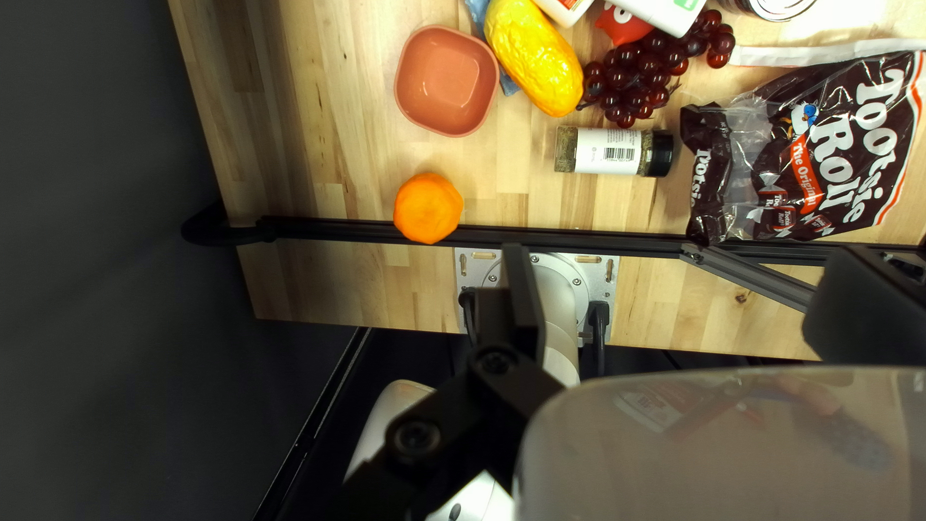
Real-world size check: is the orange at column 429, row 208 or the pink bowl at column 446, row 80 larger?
The pink bowl
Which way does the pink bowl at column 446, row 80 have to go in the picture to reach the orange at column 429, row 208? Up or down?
Down
